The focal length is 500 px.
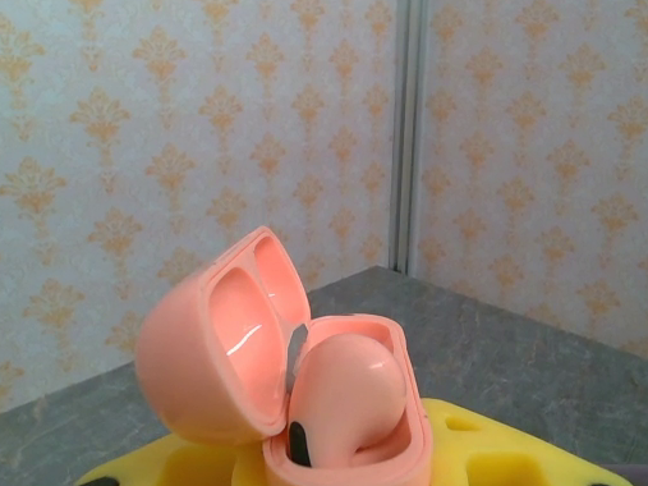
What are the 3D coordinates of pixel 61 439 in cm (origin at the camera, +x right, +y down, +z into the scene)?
(-24.5, 18.4, 47.9)

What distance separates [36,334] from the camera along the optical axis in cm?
52.6

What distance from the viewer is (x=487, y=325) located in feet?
2.248

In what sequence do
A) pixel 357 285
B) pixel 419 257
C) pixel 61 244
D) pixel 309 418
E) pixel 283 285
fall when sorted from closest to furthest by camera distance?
pixel 309 418
pixel 283 285
pixel 61 244
pixel 357 285
pixel 419 257

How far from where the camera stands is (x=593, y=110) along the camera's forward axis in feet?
2.098

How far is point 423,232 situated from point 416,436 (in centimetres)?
83.9

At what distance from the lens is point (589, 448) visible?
17.98 inches

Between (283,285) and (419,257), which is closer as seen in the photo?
(283,285)

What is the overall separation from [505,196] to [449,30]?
10.62 inches

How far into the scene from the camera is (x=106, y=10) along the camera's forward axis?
501mm

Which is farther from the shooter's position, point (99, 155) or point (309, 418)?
point (99, 155)

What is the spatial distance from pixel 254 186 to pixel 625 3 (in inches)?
20.20

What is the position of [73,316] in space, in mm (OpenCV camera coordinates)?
(-269, 79, 549)

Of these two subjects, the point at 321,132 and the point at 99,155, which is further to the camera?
the point at 321,132

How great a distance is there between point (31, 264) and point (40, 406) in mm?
149

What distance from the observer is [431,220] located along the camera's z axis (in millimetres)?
866

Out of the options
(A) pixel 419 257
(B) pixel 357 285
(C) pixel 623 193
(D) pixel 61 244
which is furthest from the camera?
(A) pixel 419 257

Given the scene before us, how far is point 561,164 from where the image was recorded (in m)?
0.684

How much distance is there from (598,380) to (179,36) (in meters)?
0.609

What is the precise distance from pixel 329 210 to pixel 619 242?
16.22 inches

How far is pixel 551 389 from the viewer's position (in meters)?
0.543

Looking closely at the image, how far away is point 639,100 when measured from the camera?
1.967 ft

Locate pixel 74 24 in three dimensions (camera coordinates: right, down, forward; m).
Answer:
(-0.237, -0.208, 0.485)
